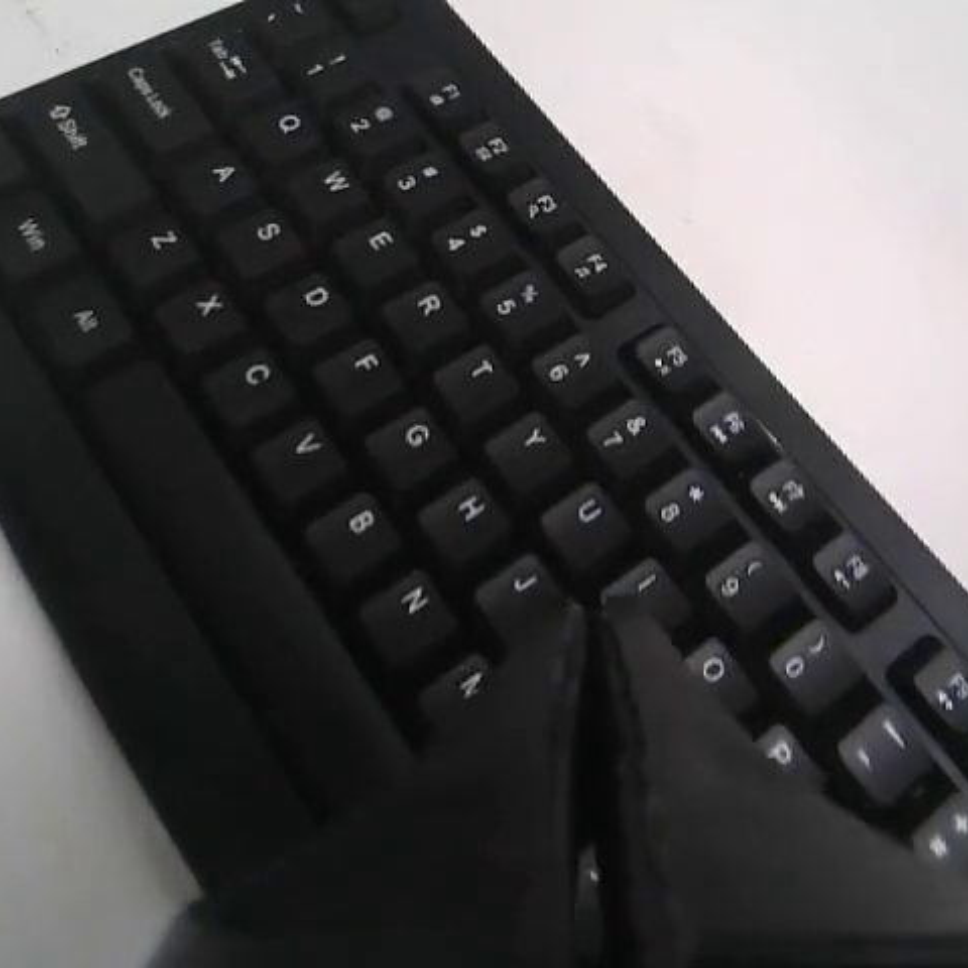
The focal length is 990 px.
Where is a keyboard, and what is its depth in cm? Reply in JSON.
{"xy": [325, 384], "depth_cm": 20.2}
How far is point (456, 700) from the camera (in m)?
0.179
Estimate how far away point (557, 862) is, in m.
0.062
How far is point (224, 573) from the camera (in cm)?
18.5
